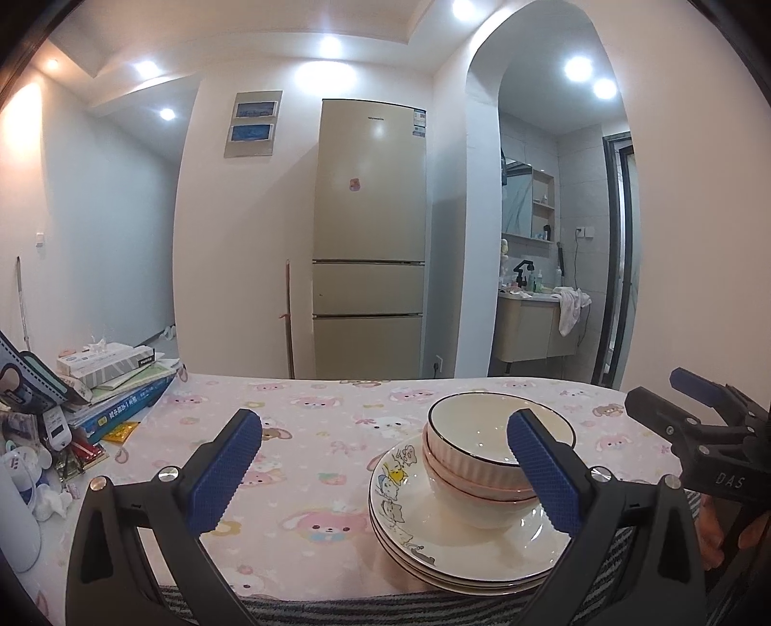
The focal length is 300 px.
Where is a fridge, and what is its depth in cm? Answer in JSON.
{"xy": [370, 175], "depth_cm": 122.1}
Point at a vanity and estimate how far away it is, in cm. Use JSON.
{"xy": [525, 322], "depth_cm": 166.3}
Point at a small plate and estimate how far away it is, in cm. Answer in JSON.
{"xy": [424, 531], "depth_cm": 19.4}
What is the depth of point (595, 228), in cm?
176.6
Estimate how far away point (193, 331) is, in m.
1.595
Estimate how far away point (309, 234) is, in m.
1.667
